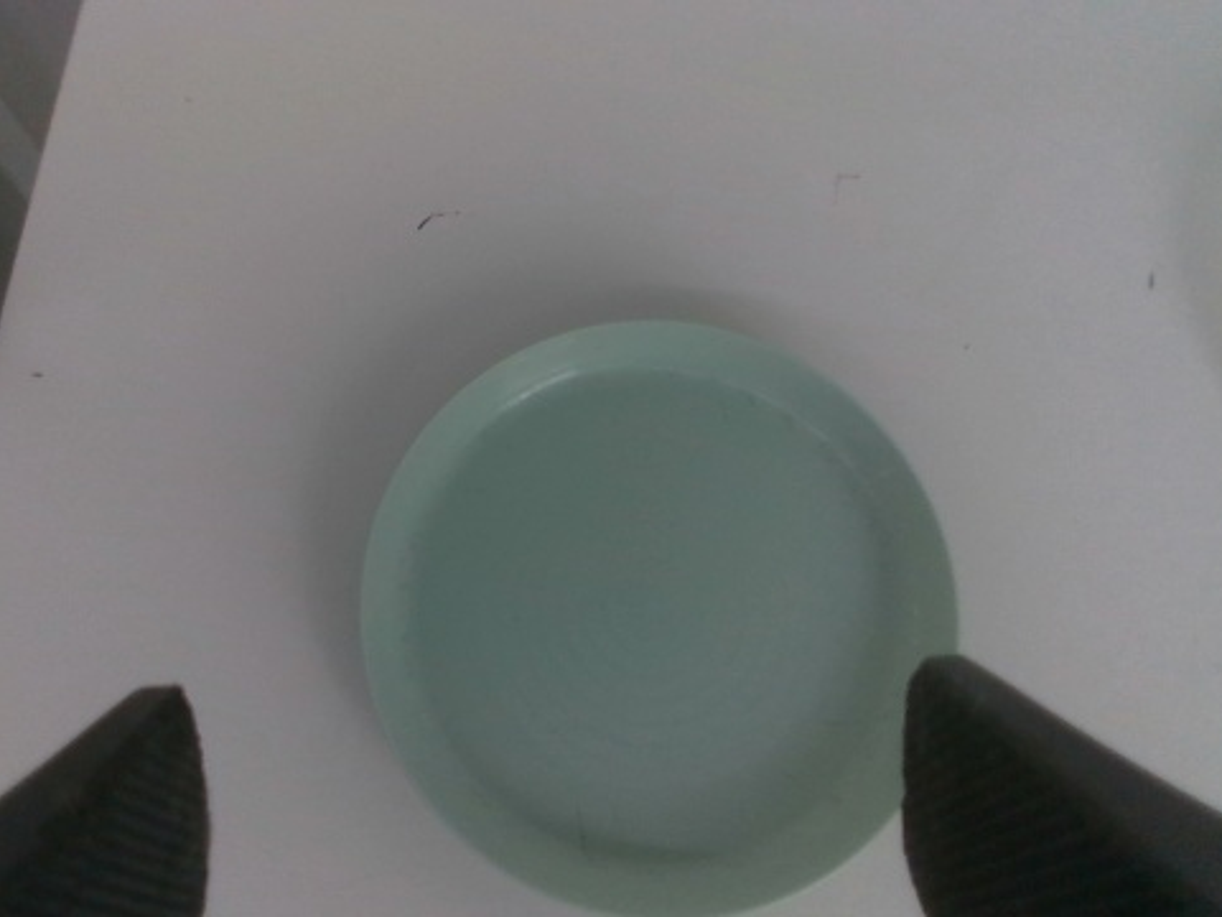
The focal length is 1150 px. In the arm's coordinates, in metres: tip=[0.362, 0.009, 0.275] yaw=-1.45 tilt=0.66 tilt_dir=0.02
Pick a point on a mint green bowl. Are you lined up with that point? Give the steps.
Mint green bowl: pixel (660, 602)
Where the gripper would land if lowered vertically: (491, 793)
Gap right in the picture ≈ 0.057 m
Gap up in the picture ≈ 0.060 m
Picture right, in the arm's axes = (cos(yaw), sin(yaw)) = (cos(-1.45), sin(-1.45)) = (0.121, -0.993)
Picture up, in the arm's axes = (-sin(yaw), cos(yaw)) = (0.993, 0.121)
Move = gap right * picture right + gap up * picture up = 0.057 * (0.121, -0.993) + 0.060 * (0.993, 0.121) = (0.066, -0.049) m
Target = tip + move = (0.362, 0.009) + (0.066, -0.049) = (0.428, -0.040) m
Distance to move = sqrt(0.066^2 + (-0.049)^2) = 0.082 m
Lined up (within 0.02 m)? 0.082 >= 0.02, so no
